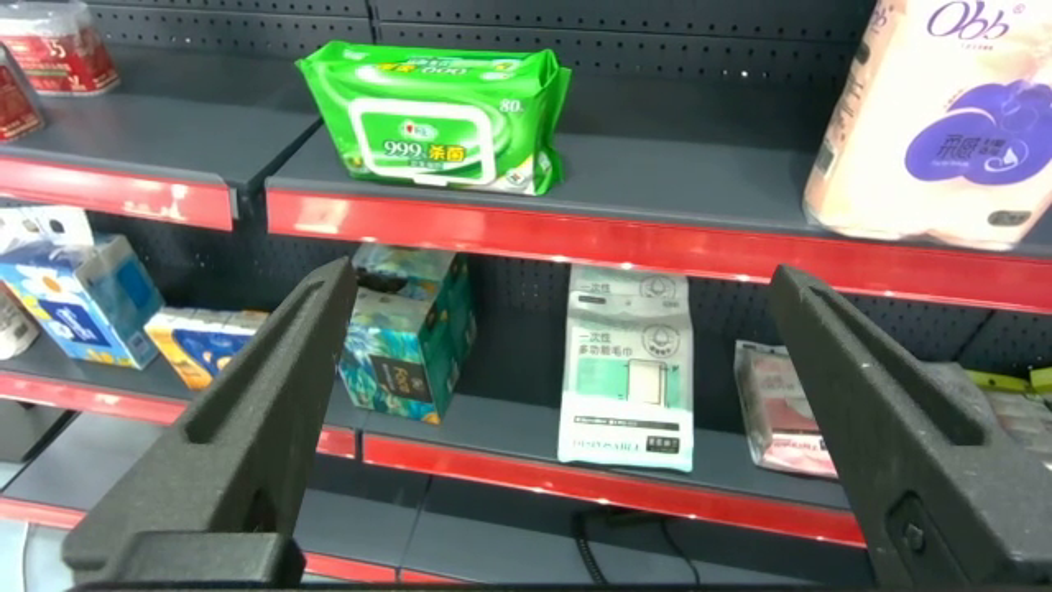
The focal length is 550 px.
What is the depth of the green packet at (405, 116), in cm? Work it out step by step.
True size ≈ 17.9 cm
Endpoints: (320, 113), (555, 122)
Size in pixels = sqrt((555 - 320)^2 + (122 - 113)^2) = 235 px
Depth = focal length * true size / size in pixels = 550 * 17.9 / 235 = 41.9 cm
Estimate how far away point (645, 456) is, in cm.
66.0
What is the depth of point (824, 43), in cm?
56.5
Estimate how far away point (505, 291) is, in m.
0.85
